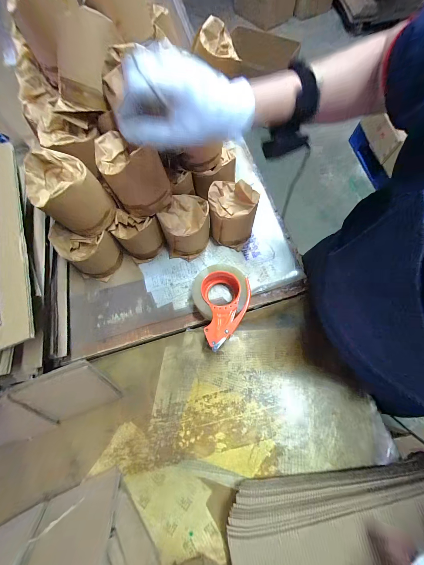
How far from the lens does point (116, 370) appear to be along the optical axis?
1.487 feet

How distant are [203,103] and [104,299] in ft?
1.378

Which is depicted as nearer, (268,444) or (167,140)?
(167,140)

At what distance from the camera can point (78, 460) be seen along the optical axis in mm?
398

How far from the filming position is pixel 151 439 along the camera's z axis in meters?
0.411

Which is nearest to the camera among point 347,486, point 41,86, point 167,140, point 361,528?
point 167,140

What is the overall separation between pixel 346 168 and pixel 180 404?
0.626 metres

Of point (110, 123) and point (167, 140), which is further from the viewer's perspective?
point (110, 123)

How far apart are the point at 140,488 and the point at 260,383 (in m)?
0.282

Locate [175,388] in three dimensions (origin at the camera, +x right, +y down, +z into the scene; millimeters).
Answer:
(-72, 211, 438)

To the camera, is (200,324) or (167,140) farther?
(200,324)

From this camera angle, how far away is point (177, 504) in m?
0.385

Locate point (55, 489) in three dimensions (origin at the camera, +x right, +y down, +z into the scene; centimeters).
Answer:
(-27.0, 35.8, 38.1)

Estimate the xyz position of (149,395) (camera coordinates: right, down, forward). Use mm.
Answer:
(-125, 225, 438)

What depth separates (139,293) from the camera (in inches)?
19.76

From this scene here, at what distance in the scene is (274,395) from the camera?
0.432m

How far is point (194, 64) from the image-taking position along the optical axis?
0.777ft

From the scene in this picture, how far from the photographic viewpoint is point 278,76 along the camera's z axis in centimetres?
26.7

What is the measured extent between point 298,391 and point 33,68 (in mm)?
884

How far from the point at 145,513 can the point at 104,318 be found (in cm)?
35.8

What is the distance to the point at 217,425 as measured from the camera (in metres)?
0.416

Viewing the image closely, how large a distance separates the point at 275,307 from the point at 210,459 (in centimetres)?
31.6

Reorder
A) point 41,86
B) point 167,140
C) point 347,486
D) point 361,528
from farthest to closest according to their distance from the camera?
point 41,86 > point 347,486 > point 361,528 > point 167,140
